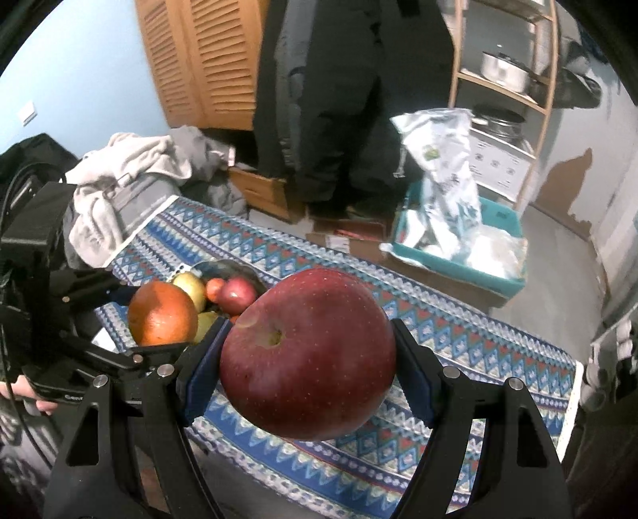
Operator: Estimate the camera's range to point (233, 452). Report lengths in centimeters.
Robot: Approximately 25.4 centimeters.
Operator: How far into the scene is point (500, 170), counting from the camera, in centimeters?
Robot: Its depth is about 50.4 centimeters.
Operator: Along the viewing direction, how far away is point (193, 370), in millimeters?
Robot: 75 millimeters from the camera.
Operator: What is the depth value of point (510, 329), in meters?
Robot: Maybe 0.318 meters.
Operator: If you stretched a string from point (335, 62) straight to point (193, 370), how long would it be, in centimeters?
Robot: Just about 56.6 centimeters.
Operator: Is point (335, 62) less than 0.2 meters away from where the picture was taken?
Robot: no
